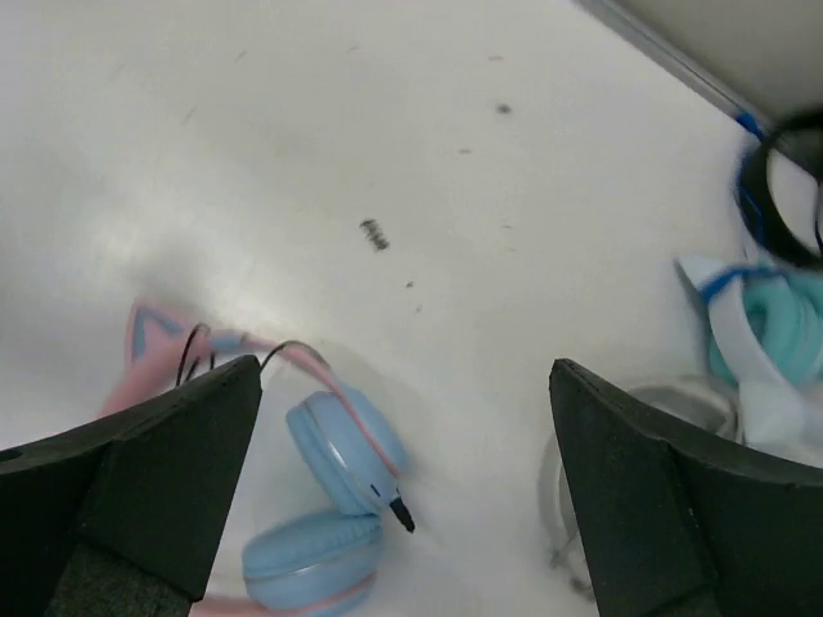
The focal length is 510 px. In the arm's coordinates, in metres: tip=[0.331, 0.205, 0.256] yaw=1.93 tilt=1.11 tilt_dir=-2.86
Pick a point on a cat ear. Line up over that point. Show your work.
Cat ear: at (156, 327)
Where the gripper would land: (370, 399)
Offset right in the picture ≈ -0.149 m
Offset up in the picture ≈ 0.048 m
Picture right, in the arm's axes = (cos(yaw), sin(yaw)) = (cos(1.93), sin(1.93)) = (-0.352, 0.936)
Picture up, in the arm's axes = (-sin(yaw), cos(yaw)) = (-0.936, -0.352)
Move = offset right · picture right + offset up · picture up = -0.149 · (-0.352, 0.936) + 0.048 · (-0.936, -0.352) = (0.008, -0.156) m
Goal = tip + move = (0.331, 0.205) + (0.008, -0.156) = (0.339, 0.049) m
Distance to move = √(0.008² + (-0.156)²) = 0.156 m
Lined up already (within 0.02 m)? 0.156 ≥ 0.02, so no
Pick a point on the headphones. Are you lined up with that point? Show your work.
Headphones: at (310, 566)
Where the gripper would land: (370, 399)
Offset right in the picture ≈ -0.032 m
Offset up in the picture ≈ -0.095 m
Picture right, in the arm's axes = (cos(yaw), sin(yaw)) = (cos(1.93), sin(1.93)) = (-0.352, 0.936)
Picture up, in the arm's axes = (-sin(yaw), cos(yaw)) = (-0.936, -0.352)
Move = offset right · picture right + offset up · picture up = -0.032 · (-0.352, 0.936) + (-0.095) · (-0.936, -0.352) = (0.100, 0.003) m
Goal = tip + move = (0.331, 0.205) + (0.100, 0.003) = (0.431, 0.208) m
Distance to move = √(0.100² + 0.003²) = 0.100 m
Lined up (within 0.02 m)? 0.100 ≥ 0.02, so no
